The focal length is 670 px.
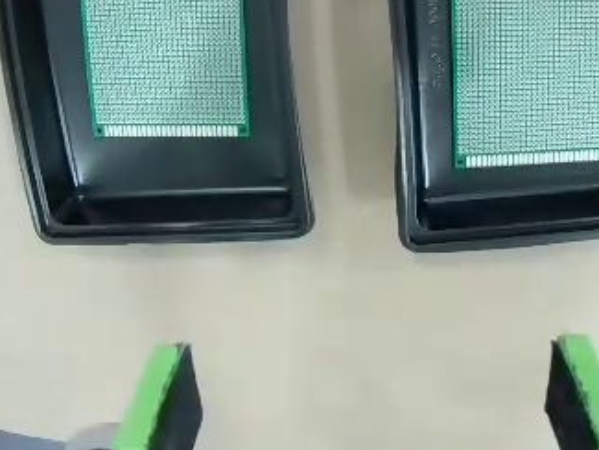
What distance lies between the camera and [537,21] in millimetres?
274

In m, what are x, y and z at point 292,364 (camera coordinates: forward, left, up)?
(0.372, 0.005, -0.079)

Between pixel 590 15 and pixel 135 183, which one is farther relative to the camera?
pixel 135 183

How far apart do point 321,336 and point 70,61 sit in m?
0.19

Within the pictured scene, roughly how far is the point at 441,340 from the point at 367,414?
0.223ft

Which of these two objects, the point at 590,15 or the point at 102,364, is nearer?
the point at 590,15

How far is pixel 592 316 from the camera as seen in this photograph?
338 mm

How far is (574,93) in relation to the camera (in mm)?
286

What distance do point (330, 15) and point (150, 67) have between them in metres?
0.09

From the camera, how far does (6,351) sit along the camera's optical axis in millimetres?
399

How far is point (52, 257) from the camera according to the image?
14.20 inches

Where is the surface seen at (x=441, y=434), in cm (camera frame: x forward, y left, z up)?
(38.5, -8.3, -12.8)

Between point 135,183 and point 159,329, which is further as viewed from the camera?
point 159,329

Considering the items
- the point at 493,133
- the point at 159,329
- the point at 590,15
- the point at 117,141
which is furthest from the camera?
the point at 159,329

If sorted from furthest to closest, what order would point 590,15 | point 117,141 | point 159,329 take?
point 159,329, point 117,141, point 590,15

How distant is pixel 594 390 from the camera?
0.365 feet

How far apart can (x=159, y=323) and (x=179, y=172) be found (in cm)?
9.5

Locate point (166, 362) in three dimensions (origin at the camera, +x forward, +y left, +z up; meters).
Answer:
(0.138, 0.028, -0.029)

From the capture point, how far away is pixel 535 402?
0.37 m

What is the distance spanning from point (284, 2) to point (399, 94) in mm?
60

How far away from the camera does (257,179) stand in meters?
0.32

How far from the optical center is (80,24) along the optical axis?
0.30m

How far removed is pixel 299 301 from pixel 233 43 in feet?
0.46
